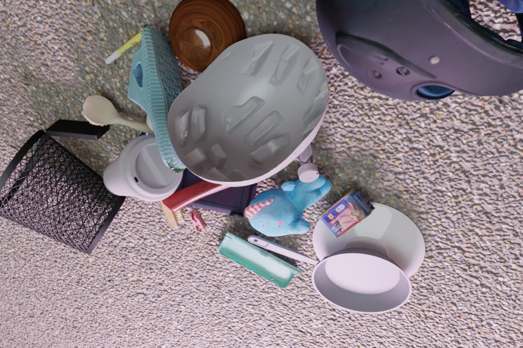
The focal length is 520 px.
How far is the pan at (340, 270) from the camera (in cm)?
108.4
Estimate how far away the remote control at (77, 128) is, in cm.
116.1
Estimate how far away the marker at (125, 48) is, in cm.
102.2
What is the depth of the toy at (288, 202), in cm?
103.2
